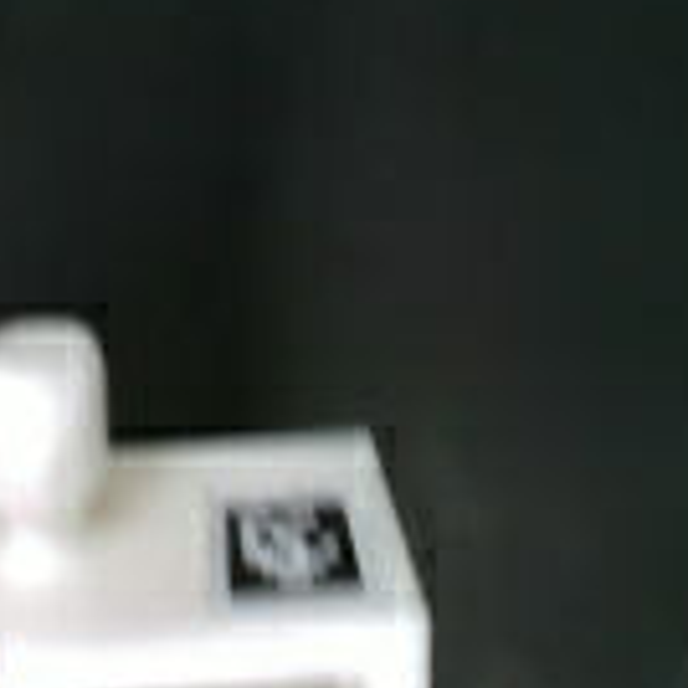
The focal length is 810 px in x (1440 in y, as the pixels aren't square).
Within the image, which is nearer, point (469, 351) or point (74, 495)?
point (74, 495)

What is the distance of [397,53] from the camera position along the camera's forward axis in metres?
0.184

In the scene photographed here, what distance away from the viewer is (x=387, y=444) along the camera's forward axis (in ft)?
0.664

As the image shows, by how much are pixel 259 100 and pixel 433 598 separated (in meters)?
0.086

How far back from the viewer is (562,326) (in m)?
0.204

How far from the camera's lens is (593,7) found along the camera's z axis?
18.9 centimetres

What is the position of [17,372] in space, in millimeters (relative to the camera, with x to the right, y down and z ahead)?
(-47, 2, 114)

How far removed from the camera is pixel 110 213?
180 millimetres

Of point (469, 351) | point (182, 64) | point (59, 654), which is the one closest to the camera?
point (59, 654)

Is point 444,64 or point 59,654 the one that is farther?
point 444,64

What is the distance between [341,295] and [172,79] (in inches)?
1.92

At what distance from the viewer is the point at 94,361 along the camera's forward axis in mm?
122

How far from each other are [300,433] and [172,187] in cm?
4.6

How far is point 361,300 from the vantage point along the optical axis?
0.636ft

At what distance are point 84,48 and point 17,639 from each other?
86mm

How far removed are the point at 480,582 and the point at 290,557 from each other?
10.1 centimetres

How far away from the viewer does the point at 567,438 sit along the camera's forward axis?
21.0cm

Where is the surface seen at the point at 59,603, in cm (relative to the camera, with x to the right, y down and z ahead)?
(-4.1, 2.1, 11.6)

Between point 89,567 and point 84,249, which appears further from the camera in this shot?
point 84,249

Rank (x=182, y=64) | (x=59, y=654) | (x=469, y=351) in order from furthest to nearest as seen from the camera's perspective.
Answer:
(x=469, y=351) → (x=182, y=64) → (x=59, y=654)

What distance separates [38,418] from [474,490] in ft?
0.403

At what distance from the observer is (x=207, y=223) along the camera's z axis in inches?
7.25

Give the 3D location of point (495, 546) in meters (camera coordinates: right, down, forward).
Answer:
(0.039, 0.029, 0.213)
